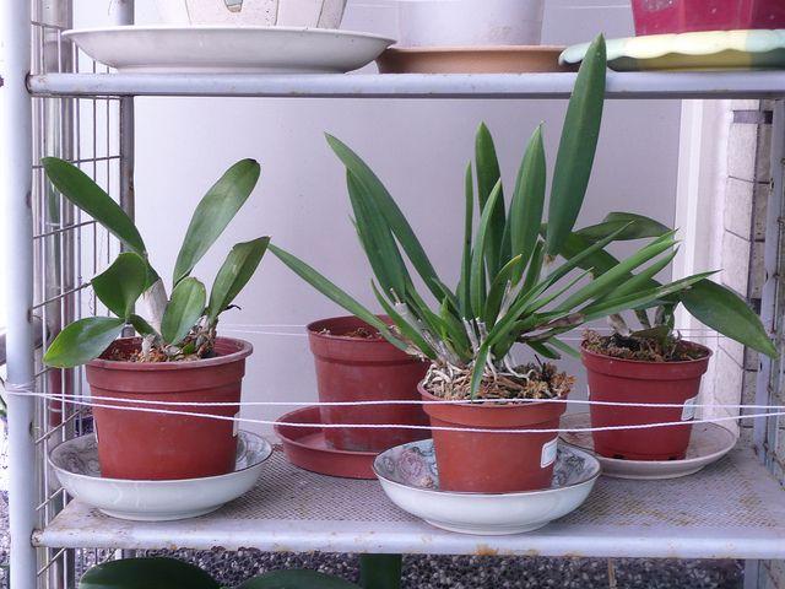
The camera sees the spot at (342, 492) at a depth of 48.3 in.
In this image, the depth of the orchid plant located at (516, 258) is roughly 42.0 in.
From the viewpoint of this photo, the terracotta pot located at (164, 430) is 45.3 in away.
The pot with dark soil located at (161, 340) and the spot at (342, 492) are 7.6 in apart.
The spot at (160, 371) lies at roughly 44.9 in from the camera.
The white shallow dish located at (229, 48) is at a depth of 43.2 in.
